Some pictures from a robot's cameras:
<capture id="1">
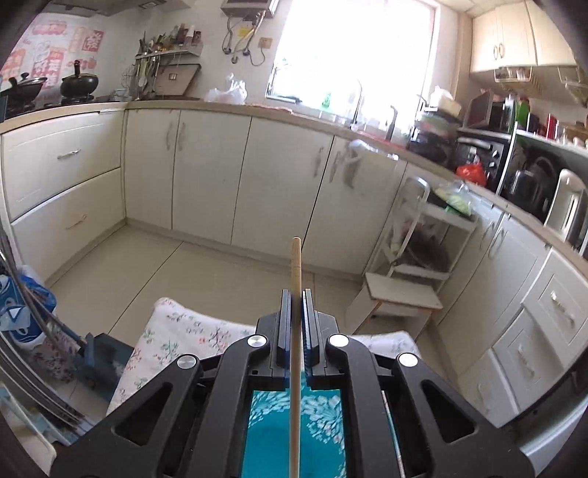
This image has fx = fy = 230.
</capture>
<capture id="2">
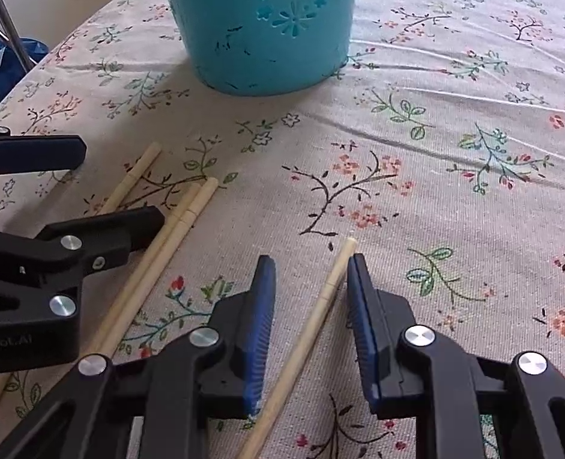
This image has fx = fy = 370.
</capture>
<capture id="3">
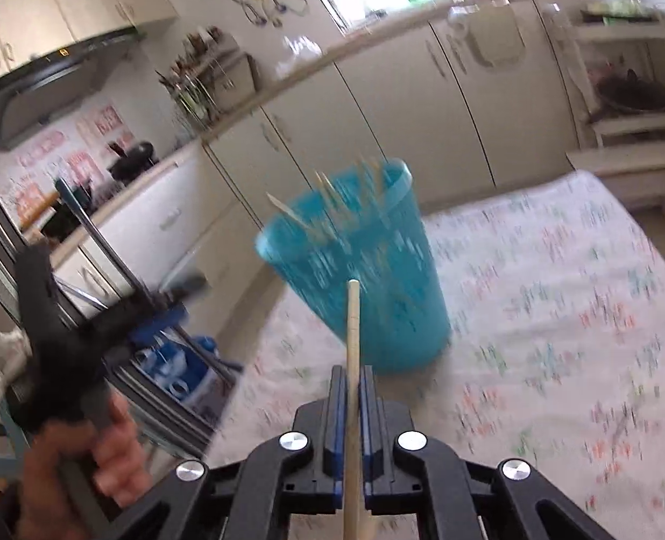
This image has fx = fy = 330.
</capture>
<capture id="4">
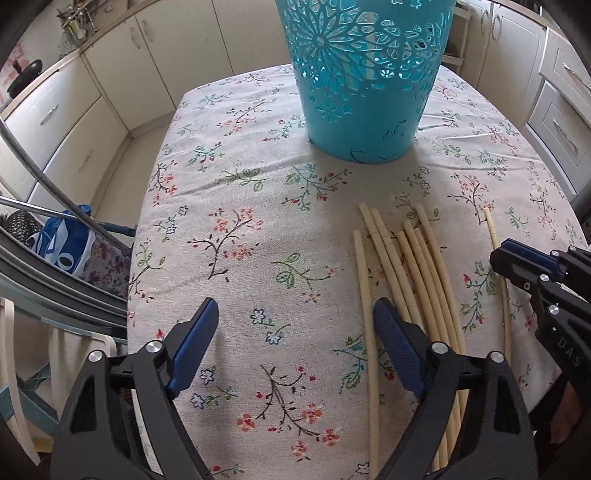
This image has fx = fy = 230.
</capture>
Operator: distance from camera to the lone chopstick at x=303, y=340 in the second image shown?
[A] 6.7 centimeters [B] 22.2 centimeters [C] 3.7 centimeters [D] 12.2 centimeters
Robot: D
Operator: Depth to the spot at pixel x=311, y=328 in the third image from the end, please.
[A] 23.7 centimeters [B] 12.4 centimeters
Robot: B
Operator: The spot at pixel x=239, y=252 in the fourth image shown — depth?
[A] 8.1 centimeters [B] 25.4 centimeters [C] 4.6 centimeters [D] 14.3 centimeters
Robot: D
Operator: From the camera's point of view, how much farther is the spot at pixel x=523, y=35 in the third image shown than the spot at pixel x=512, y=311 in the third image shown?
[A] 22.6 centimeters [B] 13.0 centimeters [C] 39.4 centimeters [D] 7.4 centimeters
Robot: C
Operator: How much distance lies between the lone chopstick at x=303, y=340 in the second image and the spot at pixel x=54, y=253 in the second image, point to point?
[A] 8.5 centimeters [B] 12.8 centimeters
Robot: A
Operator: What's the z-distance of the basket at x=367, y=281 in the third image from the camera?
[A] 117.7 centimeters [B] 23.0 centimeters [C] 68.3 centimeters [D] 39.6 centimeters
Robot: B
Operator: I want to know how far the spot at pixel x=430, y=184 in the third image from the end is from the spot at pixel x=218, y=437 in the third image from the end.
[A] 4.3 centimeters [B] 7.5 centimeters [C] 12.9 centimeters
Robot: C
